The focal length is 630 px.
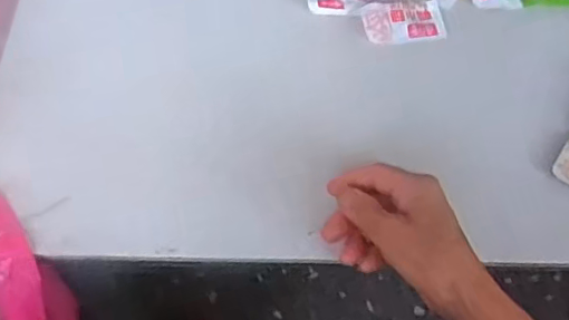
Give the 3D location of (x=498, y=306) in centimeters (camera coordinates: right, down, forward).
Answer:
(13.4, 9.2, 40.0)

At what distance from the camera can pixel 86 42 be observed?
56.4 cm

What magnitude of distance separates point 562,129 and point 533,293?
0.504 m

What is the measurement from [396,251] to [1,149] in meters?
0.321

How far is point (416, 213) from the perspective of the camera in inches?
16.52

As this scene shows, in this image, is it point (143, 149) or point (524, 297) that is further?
point (524, 297)

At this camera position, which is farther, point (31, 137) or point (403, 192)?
point (31, 137)

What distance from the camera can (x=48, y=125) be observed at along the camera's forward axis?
0.519 meters

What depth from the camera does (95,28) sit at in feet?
1.875

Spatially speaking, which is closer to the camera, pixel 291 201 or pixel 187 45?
pixel 291 201

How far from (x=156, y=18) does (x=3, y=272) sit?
26.5 centimetres

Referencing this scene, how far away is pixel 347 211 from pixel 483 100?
0.594 feet

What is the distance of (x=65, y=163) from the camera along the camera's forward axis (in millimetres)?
502

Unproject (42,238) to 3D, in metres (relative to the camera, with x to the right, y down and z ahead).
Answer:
(-0.180, 0.058, 0.466)

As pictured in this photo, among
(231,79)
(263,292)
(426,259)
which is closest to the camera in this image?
(426,259)

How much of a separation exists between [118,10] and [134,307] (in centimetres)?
43.8

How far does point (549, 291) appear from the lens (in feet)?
3.078

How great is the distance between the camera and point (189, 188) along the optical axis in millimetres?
501

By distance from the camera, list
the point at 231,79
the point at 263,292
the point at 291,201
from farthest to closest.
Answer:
1. the point at 263,292
2. the point at 231,79
3. the point at 291,201

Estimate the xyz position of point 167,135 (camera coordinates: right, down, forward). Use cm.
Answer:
(-9.9, -2.1, 52.7)

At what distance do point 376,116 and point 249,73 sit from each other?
4.79 inches

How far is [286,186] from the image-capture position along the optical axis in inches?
19.79

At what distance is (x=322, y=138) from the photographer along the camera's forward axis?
0.541 metres
